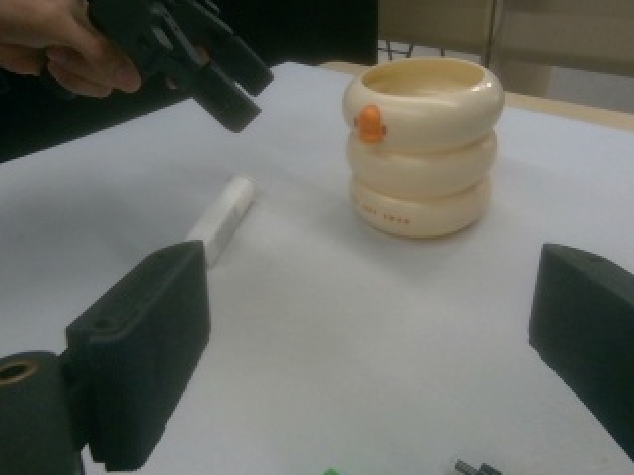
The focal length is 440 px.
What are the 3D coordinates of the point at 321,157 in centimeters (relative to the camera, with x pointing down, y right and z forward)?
(-7.6, 0.4, 41.6)

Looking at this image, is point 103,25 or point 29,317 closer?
point 103,25

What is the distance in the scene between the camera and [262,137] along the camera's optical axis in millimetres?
465

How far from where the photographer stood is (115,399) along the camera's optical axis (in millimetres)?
64

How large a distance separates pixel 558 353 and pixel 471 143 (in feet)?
0.651

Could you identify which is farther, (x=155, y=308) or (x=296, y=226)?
(x=296, y=226)

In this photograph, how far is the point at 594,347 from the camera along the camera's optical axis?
3.14 inches

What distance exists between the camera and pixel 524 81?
1.860 metres

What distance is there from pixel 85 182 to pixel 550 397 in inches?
16.68

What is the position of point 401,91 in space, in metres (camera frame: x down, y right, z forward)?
(-0.105, 0.061, 0.313)

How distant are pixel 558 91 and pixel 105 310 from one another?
8.254ft

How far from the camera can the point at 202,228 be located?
1.014 feet

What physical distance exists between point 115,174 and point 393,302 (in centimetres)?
31.7

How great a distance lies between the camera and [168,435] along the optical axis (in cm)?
20.7

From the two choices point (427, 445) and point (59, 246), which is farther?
point (59, 246)

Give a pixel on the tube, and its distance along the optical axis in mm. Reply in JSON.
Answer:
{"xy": [224, 216], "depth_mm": 319}

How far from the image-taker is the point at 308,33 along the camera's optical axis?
3.628 feet

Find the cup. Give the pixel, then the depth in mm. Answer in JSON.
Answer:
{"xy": [421, 145], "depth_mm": 256}

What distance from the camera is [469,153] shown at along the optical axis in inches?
10.46
